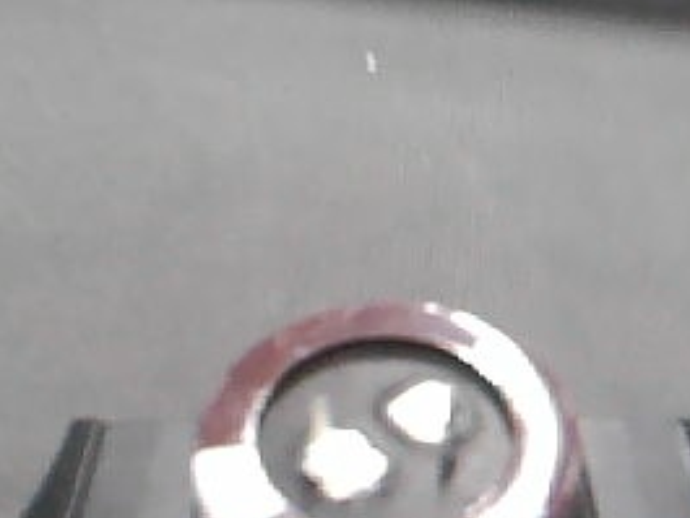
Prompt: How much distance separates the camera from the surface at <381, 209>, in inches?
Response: Approx. 22.5 inches

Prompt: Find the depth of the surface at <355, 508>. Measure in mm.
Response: Approx. 100 millimetres

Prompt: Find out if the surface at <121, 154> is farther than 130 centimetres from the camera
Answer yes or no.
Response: No

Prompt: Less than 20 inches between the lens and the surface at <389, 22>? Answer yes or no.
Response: No

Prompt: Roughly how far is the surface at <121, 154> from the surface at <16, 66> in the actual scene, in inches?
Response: Approx. 4.2 inches

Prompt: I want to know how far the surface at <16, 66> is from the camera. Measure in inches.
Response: Approx. 25.9 inches

